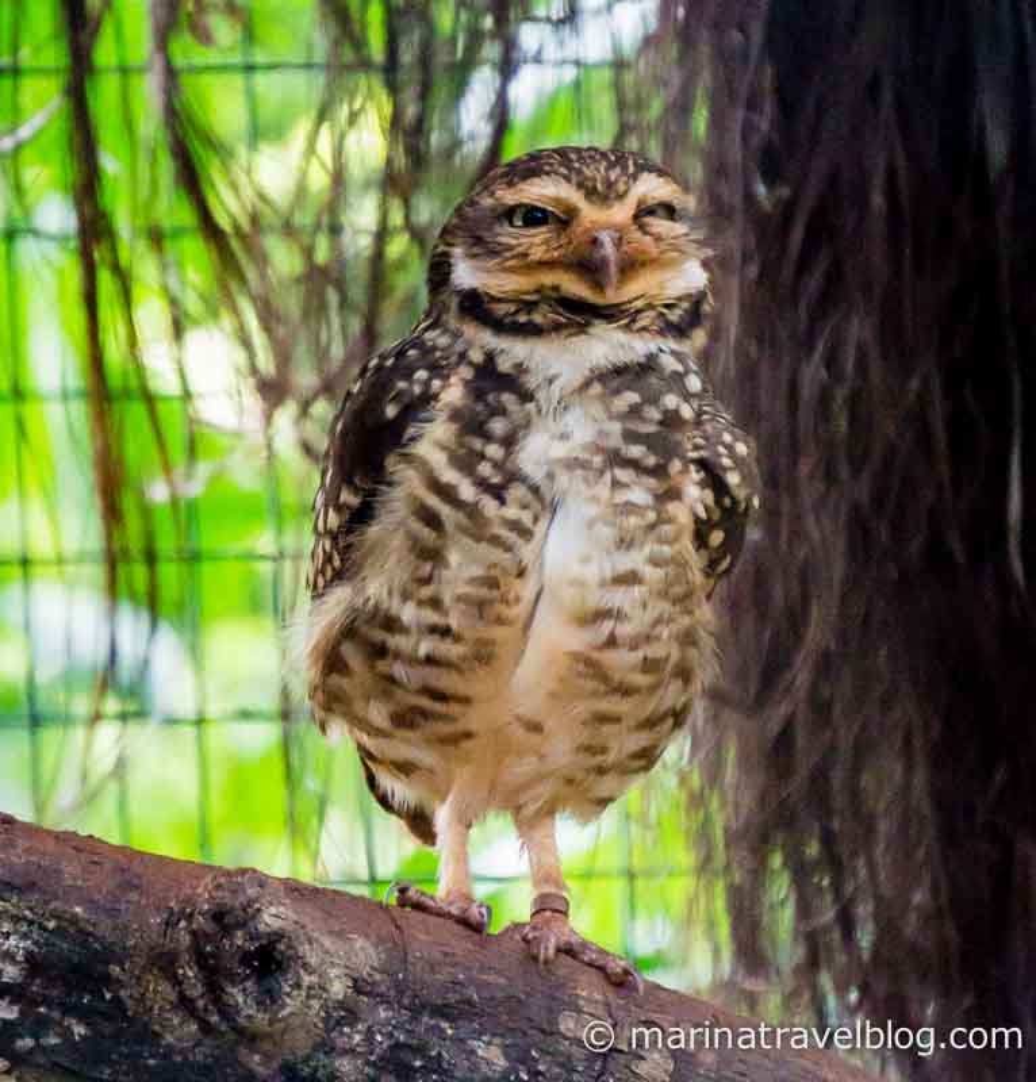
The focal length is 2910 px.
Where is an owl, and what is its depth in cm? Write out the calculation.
Location: (528, 526)
Edges: (467, 919), (589, 148)
Size in the image = √((589 − 467)² + (919 − 148)²) = 781 px
Actual size ≈ 22.5 cm
Distance from the camera = focal length × actual size ÷ size in the image = 2910 × 22.5 ÷ 781 = 83.8 cm
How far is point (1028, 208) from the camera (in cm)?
84.0
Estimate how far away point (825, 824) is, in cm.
91.4
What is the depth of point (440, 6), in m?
0.857
